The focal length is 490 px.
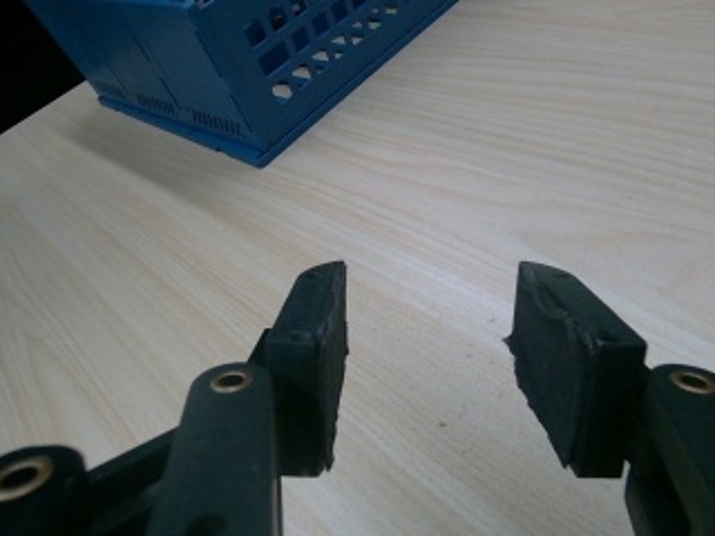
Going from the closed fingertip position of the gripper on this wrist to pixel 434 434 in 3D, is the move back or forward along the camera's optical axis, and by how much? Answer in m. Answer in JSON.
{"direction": "forward", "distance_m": 0.049}

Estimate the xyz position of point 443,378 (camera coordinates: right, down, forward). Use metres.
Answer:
(0.031, 0.040, 0.173)

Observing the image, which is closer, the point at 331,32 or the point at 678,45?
the point at 678,45

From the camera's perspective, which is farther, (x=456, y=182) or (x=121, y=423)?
(x=456, y=182)

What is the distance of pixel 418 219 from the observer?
228 mm

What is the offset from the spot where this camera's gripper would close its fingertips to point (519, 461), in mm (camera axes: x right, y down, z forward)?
(34, 53, 35)

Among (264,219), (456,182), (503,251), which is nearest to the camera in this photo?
(503,251)

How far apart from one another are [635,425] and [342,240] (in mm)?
178

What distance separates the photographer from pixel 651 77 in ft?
0.798

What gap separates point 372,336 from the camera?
19.4cm

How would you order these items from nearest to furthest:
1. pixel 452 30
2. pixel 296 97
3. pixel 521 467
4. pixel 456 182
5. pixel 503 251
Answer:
pixel 521 467
pixel 503 251
pixel 456 182
pixel 296 97
pixel 452 30

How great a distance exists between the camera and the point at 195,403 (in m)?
0.066

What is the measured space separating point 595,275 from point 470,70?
0.581ft

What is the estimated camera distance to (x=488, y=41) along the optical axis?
317 mm

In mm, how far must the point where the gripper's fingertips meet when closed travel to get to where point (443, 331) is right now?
78

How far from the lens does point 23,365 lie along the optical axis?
0.817 feet

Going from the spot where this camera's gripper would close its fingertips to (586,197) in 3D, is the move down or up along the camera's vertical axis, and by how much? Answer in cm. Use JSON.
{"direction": "up", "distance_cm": 3.7}

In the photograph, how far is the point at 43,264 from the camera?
11.89 inches

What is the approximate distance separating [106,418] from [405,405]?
0.129 metres

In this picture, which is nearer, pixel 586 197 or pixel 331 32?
pixel 586 197

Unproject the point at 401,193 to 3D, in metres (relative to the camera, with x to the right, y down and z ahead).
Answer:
(0.022, -0.038, 0.245)

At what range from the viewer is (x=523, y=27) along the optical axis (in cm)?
31.5

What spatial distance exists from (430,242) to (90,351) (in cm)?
17.0

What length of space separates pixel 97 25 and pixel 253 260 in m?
0.213

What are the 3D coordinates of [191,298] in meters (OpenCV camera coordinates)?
(-0.081, 0.015, 0.242)

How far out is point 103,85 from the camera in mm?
418
